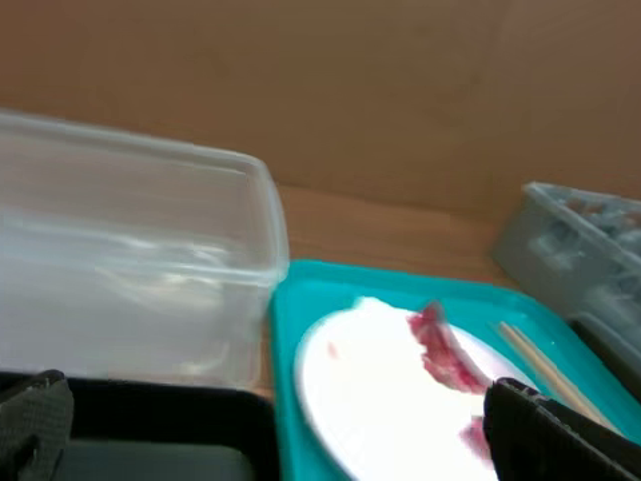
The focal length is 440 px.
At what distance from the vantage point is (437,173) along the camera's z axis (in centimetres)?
65.7

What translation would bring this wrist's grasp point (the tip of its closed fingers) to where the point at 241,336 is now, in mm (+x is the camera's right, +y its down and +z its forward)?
(-40, 25, 172)

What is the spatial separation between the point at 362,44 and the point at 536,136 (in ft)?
0.969

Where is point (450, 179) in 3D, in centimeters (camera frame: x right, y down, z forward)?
(19.2, -9.0, 66.6)

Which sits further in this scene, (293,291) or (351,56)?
(351,56)

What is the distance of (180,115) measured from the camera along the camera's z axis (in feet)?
1.807

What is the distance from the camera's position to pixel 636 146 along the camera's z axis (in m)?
0.692

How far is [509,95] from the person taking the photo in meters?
0.612

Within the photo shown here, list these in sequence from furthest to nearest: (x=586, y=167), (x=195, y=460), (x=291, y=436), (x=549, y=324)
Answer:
1. (x=586, y=167)
2. (x=549, y=324)
3. (x=291, y=436)
4. (x=195, y=460)

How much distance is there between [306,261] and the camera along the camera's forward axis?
0.422 metres

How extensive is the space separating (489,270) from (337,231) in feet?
0.643

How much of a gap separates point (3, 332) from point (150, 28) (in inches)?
15.87

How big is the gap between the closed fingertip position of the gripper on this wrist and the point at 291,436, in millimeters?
193

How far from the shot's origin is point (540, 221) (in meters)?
0.539

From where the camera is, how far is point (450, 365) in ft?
1.143

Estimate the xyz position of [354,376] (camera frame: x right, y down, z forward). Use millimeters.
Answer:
(24, 101, 325)

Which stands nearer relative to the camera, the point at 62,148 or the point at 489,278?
the point at 62,148

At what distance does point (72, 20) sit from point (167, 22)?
0.109m

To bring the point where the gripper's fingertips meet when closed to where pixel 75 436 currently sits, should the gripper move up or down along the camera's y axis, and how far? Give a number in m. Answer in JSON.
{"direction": "down", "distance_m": 0.075}

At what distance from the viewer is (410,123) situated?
0.609 metres

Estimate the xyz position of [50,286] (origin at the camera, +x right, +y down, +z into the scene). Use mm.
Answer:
(-141, 24, 214)

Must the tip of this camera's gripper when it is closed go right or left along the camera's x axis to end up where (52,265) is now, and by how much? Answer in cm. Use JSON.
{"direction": "left", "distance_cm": 12.5}

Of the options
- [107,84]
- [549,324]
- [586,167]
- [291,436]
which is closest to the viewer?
[291,436]

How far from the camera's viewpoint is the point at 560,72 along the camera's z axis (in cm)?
60.8

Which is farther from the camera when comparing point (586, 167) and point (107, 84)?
point (586, 167)

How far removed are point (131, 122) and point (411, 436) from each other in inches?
19.20

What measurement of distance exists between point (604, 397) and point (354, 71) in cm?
43.6
